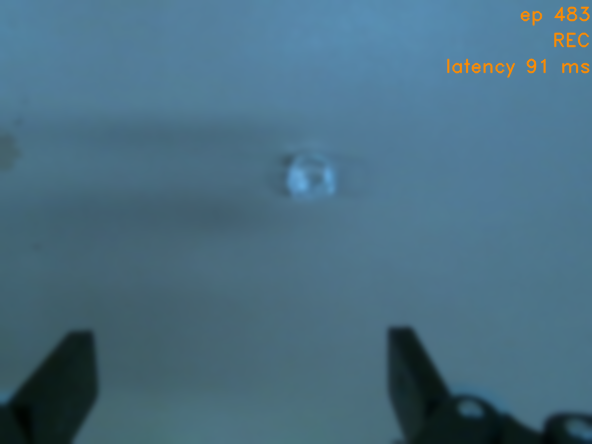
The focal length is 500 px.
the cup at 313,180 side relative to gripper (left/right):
right
